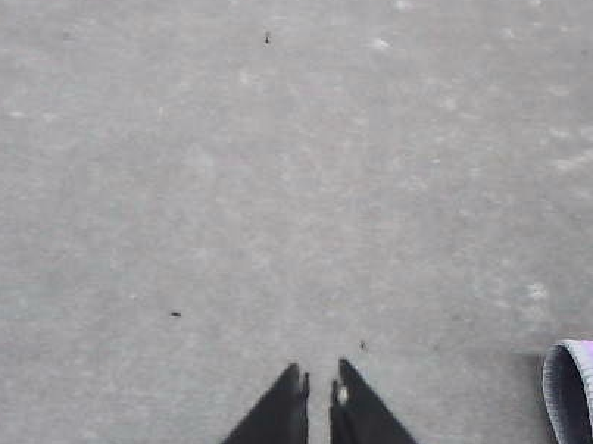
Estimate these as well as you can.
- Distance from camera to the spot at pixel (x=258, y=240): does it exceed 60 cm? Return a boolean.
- False
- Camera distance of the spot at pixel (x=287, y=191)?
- 33 cm
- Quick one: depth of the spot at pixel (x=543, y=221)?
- 33 cm
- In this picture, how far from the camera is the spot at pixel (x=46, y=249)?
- 28 cm
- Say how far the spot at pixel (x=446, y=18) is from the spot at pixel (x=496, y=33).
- 4 cm
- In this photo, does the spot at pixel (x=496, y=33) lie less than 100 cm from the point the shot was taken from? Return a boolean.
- True
